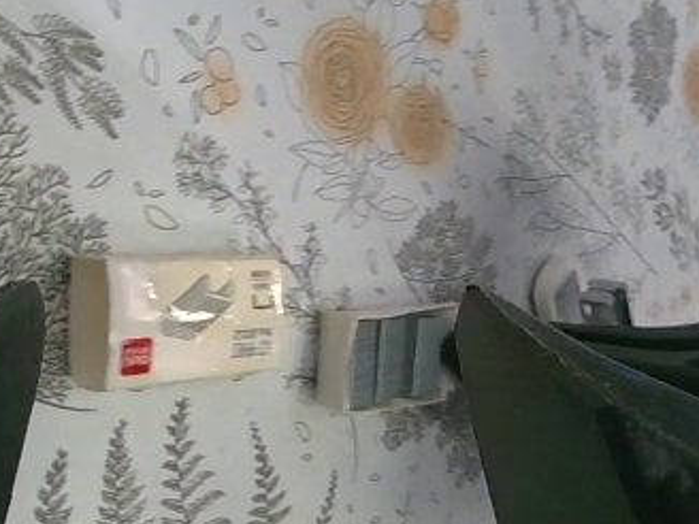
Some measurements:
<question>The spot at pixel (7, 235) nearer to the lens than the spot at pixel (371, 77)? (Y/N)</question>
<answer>Y</answer>
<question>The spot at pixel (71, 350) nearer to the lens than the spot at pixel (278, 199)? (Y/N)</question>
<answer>Y</answer>
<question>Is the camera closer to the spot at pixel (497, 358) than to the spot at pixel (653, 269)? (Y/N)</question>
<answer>Y</answer>
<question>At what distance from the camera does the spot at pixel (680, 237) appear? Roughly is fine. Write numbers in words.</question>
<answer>nineteen inches</answer>
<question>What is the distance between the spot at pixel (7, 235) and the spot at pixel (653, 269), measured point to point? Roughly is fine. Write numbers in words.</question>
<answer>fourteen inches</answer>
